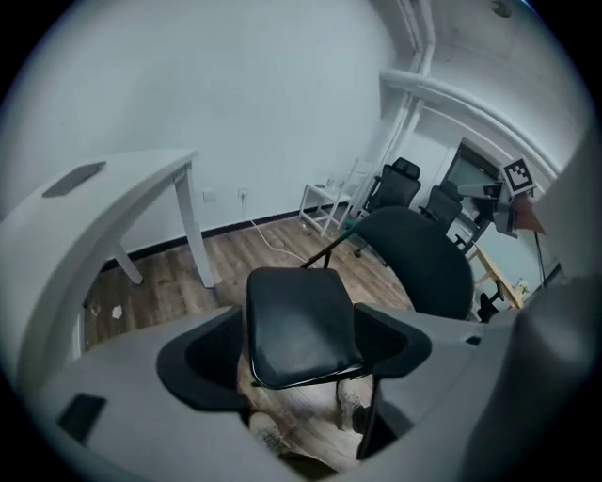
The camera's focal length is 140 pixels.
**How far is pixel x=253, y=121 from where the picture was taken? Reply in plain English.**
From the lens, pixel x=253, y=121 is about 72.9 centimeters away.

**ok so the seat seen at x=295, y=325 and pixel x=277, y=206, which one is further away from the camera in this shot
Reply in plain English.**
Of the pair the seat seen at x=295, y=325 and pixel x=277, y=206, the one farther out is pixel x=277, y=206.

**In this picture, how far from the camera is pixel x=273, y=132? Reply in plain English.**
The distance from the camera to pixel x=273, y=132 is 86.2 centimeters.

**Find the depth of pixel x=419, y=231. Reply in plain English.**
From the viewpoint of this photo, pixel x=419, y=231 is 33.8 centimeters away.

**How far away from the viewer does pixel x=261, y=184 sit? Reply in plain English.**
Looking through the camera, pixel x=261, y=184 is about 110.1 centimeters away.

